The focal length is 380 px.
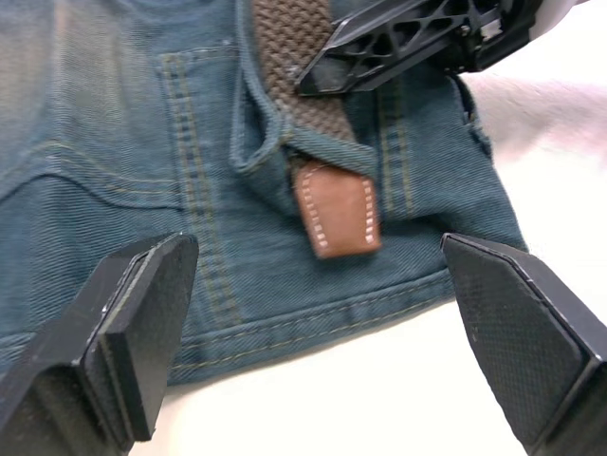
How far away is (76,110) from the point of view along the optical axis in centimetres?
14.4

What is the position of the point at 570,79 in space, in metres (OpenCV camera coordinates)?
(0.164, -0.090, 0.226)

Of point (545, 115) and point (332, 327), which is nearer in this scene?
point (332, 327)

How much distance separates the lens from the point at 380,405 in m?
0.12

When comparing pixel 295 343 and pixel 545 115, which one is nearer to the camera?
pixel 295 343

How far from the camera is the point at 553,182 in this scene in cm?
18.3

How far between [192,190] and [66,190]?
40 millimetres

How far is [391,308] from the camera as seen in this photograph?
13.0 centimetres

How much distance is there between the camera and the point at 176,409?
0.375 feet

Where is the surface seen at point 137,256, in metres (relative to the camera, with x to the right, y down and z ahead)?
(-0.033, 0.006, 0.073)

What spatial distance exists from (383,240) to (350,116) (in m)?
0.05

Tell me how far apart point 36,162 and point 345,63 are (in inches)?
4.47

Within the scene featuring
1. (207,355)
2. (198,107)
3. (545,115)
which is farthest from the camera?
(545,115)

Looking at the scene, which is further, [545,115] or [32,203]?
[545,115]

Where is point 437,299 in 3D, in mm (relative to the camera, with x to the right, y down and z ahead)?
(49, 26, 136)

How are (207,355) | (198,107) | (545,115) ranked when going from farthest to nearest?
(545,115) > (198,107) > (207,355)

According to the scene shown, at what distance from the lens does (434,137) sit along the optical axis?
5.99 inches

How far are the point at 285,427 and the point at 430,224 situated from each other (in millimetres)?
88

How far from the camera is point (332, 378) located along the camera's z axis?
4.88 inches

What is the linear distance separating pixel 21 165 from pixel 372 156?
12.2cm

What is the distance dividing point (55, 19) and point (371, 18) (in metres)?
0.14

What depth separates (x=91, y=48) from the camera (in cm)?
16.5

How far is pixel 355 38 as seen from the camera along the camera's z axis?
0.447 feet
